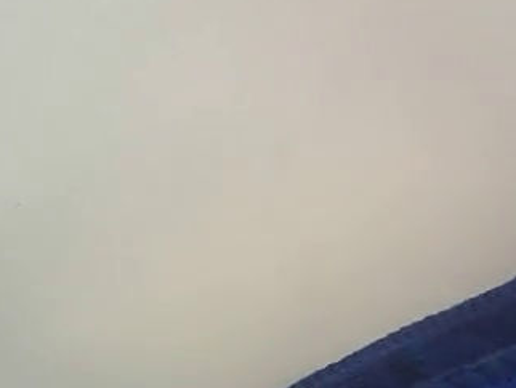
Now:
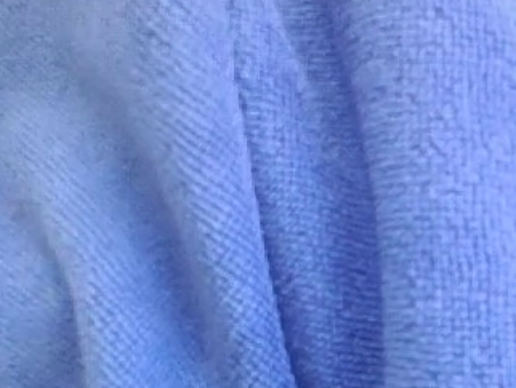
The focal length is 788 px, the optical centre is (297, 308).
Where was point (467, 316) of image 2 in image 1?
out of view
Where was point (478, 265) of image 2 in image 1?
out of view
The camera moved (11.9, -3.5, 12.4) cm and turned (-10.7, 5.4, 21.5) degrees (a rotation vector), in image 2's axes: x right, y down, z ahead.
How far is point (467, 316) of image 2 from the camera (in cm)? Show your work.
Same point in image 1: out of view, so can't triangulate
Estimated depth ≈ 11.1 cm
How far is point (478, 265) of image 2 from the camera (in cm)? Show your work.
Same point in image 1: out of view, so can't triangulate
Estimated depth ≈ 11.1 cm
